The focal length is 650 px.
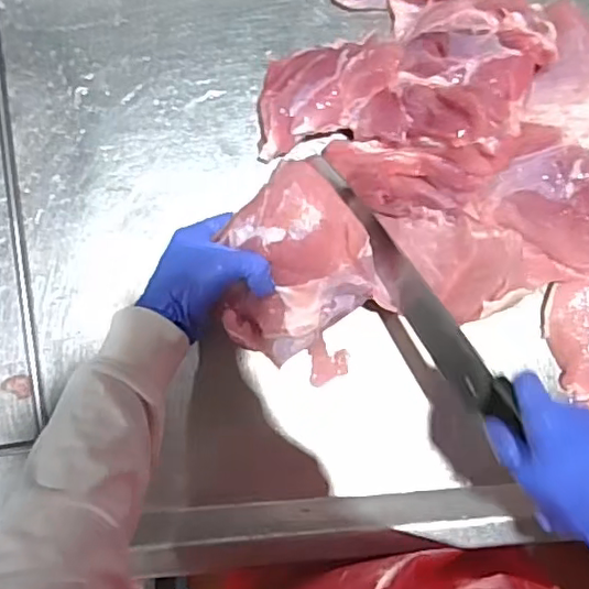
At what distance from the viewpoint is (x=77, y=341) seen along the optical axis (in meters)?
0.588

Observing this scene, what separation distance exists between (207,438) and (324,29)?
1.308 ft

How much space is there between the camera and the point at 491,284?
53.1cm

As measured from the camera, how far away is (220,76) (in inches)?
23.90

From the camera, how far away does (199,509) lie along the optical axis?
0.575m

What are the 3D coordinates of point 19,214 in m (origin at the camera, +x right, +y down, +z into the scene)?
(-0.241, -0.071, 0.586)

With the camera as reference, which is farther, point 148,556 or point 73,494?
point 148,556

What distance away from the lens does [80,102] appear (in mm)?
595

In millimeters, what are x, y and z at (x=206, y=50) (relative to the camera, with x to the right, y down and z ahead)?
(-81, -227, 608)

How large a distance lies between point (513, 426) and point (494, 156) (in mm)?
221

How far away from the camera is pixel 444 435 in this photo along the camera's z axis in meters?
0.599

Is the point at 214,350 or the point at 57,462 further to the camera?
the point at 214,350

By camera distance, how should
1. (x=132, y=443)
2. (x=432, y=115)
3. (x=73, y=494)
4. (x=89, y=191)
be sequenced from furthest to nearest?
(x=89, y=191)
(x=432, y=115)
(x=132, y=443)
(x=73, y=494)

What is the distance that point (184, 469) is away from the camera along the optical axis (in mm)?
588

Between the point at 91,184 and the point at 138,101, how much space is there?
8.6 cm

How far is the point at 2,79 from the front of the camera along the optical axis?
0.589 meters

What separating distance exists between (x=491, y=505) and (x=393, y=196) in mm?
293

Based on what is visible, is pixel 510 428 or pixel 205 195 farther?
pixel 205 195

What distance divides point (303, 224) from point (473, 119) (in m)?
0.164

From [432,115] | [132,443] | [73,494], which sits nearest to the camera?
[73,494]

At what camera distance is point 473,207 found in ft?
1.881

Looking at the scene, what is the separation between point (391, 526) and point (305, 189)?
1.016 ft

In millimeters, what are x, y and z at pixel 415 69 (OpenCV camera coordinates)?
(105, -194, 554)
